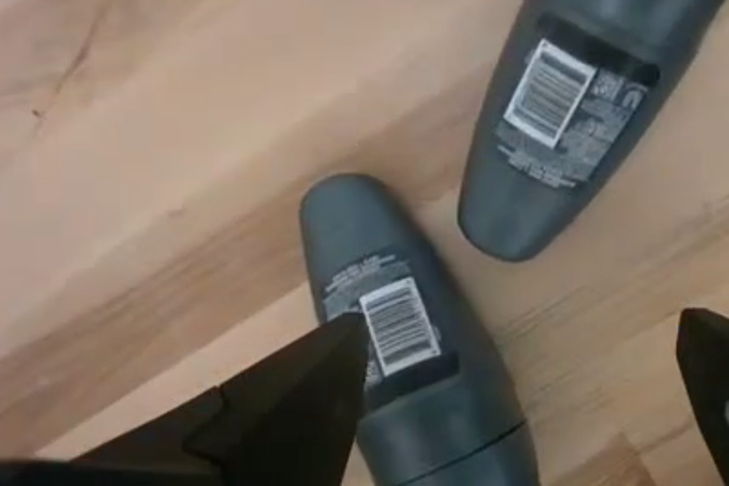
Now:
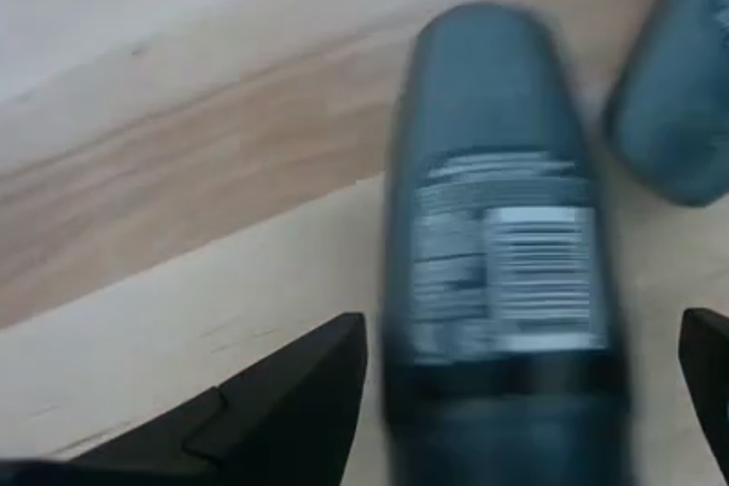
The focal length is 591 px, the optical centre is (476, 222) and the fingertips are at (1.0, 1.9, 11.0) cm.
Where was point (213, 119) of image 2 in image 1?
[227, 248]
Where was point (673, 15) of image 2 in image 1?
[479, 147]
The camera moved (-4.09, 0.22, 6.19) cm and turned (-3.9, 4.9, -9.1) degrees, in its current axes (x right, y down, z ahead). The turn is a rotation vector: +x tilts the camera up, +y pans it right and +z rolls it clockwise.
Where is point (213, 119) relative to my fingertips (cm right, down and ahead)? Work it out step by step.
Match in image 1: (227, 248)
Lens distortion: small
Without the rotation = (227, 248) rotated by (3.9, -4.9, 9.1) degrees = (167, 163)
Parallax in x = 167 − 213 = -46 px
Pixels from centre = 167 − 476 = -309 px
Depth = (focal length × move right − pixels from centre × move ahead) / parallax = (591 × (-4.09) − (-309) × 6.19) / (-46) = (-2417.19 − (-1912.71)) / (-46) = -504.48 / (-46) = 11.0 cm
Right of the camera = (x − centre x) × depth / focal length = (213 − 476) × 11.0 / 591 = -4.9 cm
Down from the camera = (y − centre y) × depth / focal length = (119 − 222) × 11.0 / 591 = -1.9 cm
Offset = (right, down, depth) − fingertips = (-4.9, -1.9, 11.0) − (1.0, 1.9, 11.0) = (-5.9, -3.8, 0.0) cm
Is that point where the fingertips would close? no
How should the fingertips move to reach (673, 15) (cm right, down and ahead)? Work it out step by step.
Match in image 1: (479, 147)
Lens distortion: small
Without the rotation = (479, 147) rotated by (3.9, -4.9, 9.1) degrees = (444, 103)
Parallax in x = 444 − 673 = -229 px
Pixels from centre = 444 − 476 = -32 px
Depth = (focal length × move right − pixels from centre × move ahead) / parallax = (591 × (-4.09) − (-32) × 6.19) / (-229) = (-2417.19 − (-198.08)) / (-229) = -2219.11 / (-229) = 9.7 cm
Right of the camera = (x − centre x) × depth / focal length = (673 − 476) × 9.7 / 591 = 3.2 cm
Down from the camera = (y − centre y) × depth / focal length = (15 − 222) × 9.7 / 591 = -3.4 cm
Offset = (right, down, depth) − fingertips = (3.2, -3.4, 9.7) − (1.0, 1.9, 11.0) = (2.2, -5.3, -1.3) cm
Is that point where the fingertips would close? no
